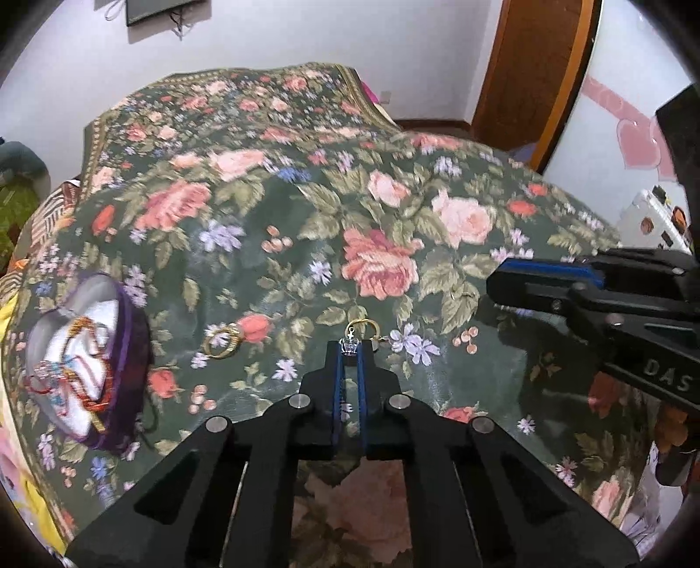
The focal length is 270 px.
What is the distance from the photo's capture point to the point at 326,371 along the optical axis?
0.096 m

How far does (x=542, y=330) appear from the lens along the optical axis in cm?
11.7

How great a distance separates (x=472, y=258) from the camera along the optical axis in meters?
0.160

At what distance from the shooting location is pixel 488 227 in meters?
0.165

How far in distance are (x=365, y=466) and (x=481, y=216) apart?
0.170 m

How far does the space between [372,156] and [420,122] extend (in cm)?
196.0

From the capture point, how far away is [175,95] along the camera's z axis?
423 millimetres

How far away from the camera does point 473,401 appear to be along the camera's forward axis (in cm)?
12.0

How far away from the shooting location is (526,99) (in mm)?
1234

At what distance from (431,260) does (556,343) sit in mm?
95

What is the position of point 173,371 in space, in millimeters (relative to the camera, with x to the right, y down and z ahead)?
(-99, 50, 119)

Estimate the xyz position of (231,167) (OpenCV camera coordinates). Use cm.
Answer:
(-10.4, -9.8, 20.1)

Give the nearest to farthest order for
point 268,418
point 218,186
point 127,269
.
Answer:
point 268,418 < point 127,269 < point 218,186

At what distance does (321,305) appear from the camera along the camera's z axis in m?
0.160

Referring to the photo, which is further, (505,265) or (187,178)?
(187,178)

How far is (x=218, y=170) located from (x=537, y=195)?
0.901 feet

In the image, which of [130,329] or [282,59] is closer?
[130,329]
